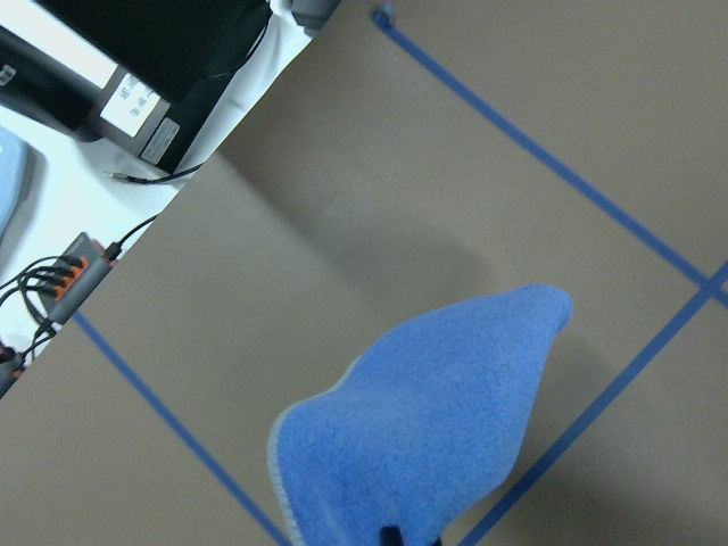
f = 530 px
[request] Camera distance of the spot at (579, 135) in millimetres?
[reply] Roughly 443 millimeters
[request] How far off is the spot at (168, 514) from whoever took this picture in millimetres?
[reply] Roughly 476 millimeters
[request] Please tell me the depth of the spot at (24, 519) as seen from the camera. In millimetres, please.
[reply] Roughly 501 millimeters
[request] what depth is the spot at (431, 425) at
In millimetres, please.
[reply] Roughly 184 millimeters
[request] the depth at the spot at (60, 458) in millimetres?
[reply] Roughly 499 millimeters
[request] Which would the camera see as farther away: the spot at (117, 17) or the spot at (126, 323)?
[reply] The spot at (126, 323)
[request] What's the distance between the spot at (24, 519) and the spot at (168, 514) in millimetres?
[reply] Roughly 152 millimeters
